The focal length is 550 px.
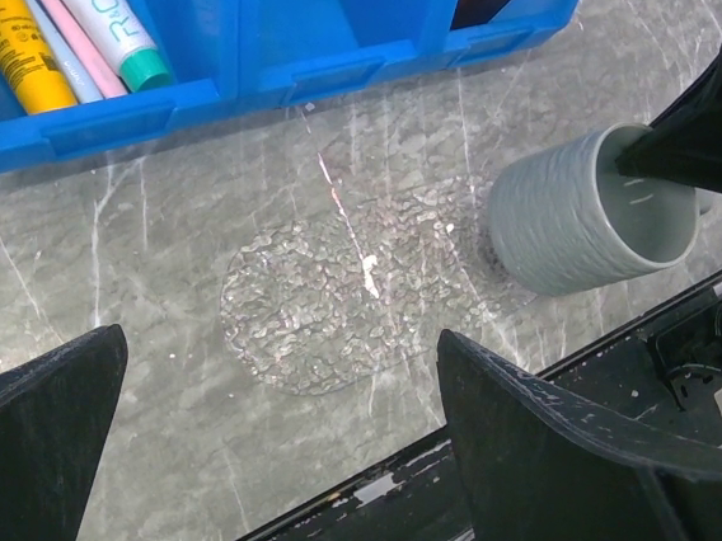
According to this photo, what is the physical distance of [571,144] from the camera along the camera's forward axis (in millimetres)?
354

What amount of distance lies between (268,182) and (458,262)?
16.1 cm

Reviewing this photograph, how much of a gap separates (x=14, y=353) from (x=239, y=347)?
5.15 inches

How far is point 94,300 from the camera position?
1.028 ft

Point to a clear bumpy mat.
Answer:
(323, 299)

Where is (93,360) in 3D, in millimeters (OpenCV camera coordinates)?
(-62, 21, 121)

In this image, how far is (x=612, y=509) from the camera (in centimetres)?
6.9

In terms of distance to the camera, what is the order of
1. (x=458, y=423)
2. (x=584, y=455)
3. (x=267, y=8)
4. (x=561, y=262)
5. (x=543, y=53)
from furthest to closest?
1. (x=543, y=53)
2. (x=267, y=8)
3. (x=561, y=262)
4. (x=458, y=423)
5. (x=584, y=455)

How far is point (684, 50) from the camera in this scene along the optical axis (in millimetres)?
648

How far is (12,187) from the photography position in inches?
12.01

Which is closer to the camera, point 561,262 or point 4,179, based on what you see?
point 4,179

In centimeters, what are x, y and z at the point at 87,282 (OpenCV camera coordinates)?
(-16.5, 0.7, 31.4)

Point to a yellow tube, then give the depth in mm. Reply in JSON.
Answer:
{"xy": [5, 34], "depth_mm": 294}

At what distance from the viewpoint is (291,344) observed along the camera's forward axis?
36.4cm

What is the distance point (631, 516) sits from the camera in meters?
0.065

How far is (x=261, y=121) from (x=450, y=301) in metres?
0.195

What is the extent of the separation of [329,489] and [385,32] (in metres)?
0.327

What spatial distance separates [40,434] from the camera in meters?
0.095

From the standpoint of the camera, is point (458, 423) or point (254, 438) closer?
point (458, 423)
